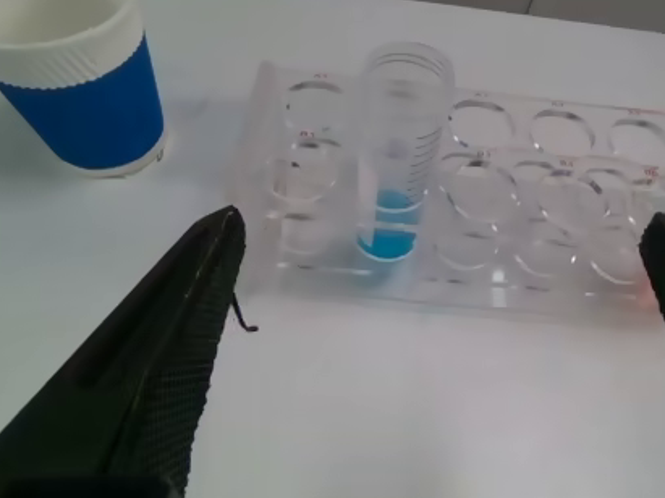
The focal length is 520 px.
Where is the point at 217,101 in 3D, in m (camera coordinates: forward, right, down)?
(0.325, -0.068, -0.089)

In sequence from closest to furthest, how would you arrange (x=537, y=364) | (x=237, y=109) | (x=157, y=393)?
(x=157, y=393) → (x=537, y=364) → (x=237, y=109)

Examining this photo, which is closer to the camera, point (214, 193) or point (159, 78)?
point (214, 193)

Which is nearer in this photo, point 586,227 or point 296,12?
point 586,227

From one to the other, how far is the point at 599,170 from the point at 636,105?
0.154 meters

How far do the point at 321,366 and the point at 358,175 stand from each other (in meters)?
0.088

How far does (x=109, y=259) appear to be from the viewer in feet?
0.878

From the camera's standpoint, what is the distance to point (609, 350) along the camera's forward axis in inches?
9.36

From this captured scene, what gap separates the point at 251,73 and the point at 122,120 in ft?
0.332

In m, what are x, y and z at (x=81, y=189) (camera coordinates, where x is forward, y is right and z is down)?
(0.290, -0.130, -0.031)

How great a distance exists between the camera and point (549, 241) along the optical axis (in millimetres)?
208

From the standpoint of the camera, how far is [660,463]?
0.211m

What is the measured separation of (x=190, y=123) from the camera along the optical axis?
31.5 centimetres

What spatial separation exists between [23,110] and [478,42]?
0.891ft

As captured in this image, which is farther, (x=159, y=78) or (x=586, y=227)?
(x=159, y=78)

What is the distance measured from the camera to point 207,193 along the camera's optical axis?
28.8 cm

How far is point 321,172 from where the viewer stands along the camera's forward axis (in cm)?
21.5

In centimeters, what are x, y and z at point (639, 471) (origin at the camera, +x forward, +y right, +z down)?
(21.0, 13.2, 9.6)

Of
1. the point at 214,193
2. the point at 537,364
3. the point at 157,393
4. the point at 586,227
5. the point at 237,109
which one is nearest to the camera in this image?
the point at 157,393

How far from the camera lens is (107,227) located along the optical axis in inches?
10.93

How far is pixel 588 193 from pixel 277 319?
0.490ft

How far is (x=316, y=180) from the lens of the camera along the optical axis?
213 mm

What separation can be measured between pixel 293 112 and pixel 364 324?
10.1 centimetres
